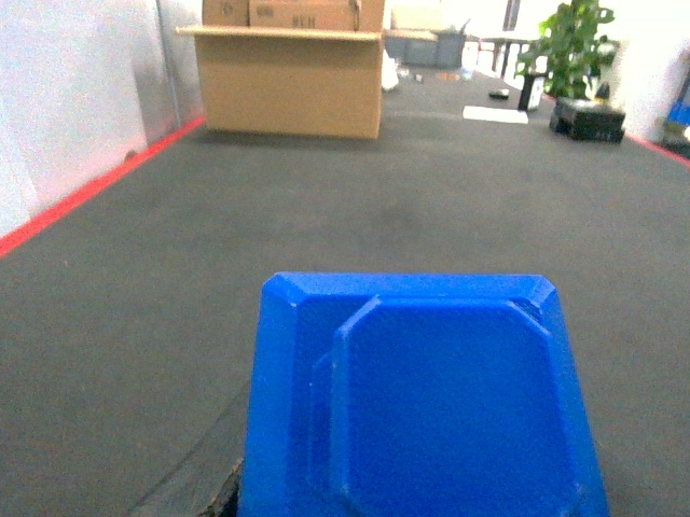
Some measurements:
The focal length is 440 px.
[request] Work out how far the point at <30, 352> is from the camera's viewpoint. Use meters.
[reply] about 0.422 m
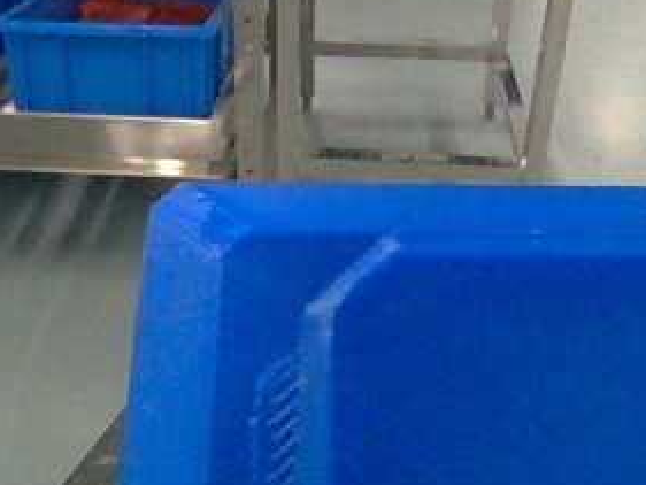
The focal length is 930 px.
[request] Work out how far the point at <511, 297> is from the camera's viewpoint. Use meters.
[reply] about 0.064 m
